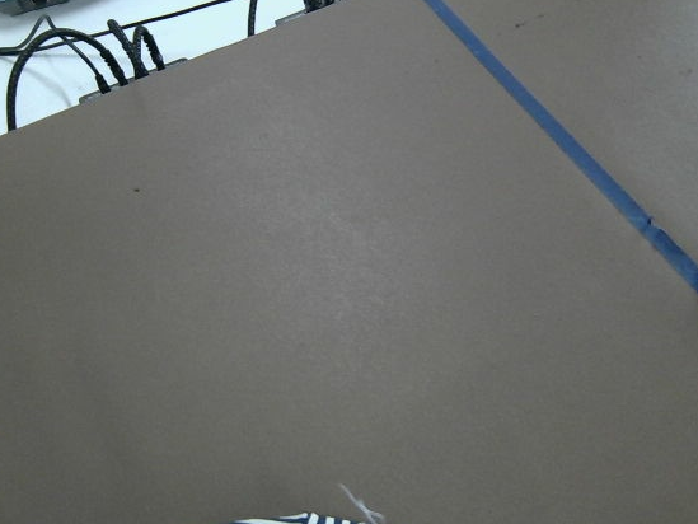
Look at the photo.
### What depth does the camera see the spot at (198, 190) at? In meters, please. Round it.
Roughly 0.31 m.

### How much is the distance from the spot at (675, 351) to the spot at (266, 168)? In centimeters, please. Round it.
Roughly 21 cm.

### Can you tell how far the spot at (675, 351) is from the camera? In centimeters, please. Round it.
Roughly 26 cm.

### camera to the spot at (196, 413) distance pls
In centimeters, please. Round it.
Roughly 25 cm.

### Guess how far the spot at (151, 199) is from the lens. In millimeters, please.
Roughly 307 mm.

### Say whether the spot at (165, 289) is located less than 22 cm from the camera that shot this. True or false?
False.

